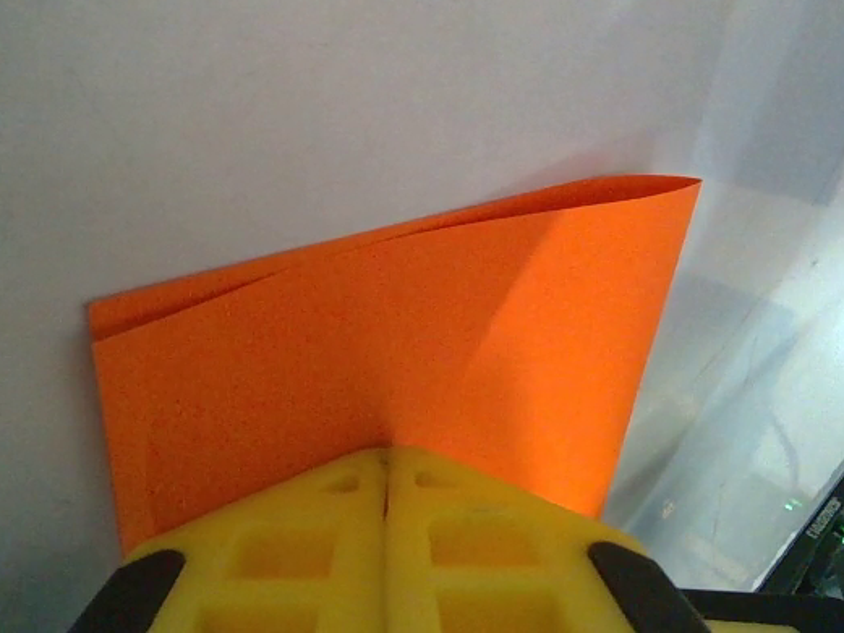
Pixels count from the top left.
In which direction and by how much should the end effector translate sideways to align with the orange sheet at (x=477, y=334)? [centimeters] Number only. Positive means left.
-1.4
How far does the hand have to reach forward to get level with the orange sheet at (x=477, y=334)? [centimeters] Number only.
1.1
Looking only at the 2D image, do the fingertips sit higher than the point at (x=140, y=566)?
yes
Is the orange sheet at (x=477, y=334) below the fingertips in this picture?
no
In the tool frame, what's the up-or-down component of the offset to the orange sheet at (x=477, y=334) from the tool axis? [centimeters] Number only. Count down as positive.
-1.8
